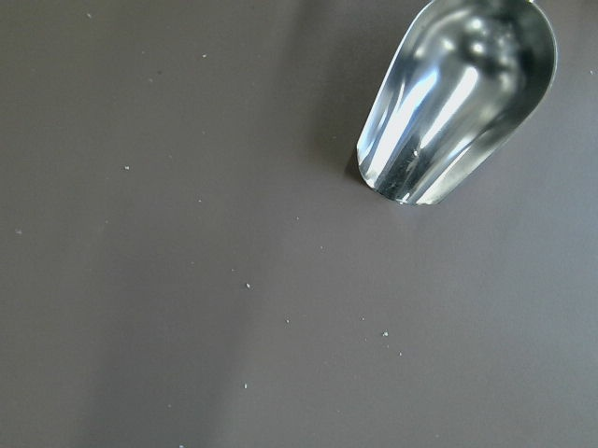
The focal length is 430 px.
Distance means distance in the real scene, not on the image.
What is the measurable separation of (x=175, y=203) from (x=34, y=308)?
0.394 ft

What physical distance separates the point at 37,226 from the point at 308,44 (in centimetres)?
23.1

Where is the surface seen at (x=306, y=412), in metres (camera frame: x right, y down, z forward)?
(0.004, 0.133, 0.304)

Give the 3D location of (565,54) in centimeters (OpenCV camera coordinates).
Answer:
(19.9, -12.6, 32.3)

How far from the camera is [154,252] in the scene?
0.303 m

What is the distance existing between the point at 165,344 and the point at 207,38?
0.220m

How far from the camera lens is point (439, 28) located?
29.3 cm

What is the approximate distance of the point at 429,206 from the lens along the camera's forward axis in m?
0.314

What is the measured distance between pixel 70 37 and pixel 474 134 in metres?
0.291

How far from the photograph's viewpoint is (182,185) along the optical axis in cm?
30.6

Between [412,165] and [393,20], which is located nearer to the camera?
[412,165]

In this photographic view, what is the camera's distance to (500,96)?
0.295 metres

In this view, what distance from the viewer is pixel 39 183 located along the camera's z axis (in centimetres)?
30.1

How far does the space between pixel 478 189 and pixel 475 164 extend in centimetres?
2.8

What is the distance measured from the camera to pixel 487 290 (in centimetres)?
31.3

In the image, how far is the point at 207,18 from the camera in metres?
0.311

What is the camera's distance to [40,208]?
30.0 centimetres

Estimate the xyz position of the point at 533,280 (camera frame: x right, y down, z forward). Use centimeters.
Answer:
(17.1, 4.2, 31.5)

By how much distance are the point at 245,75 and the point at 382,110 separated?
0.335 feet
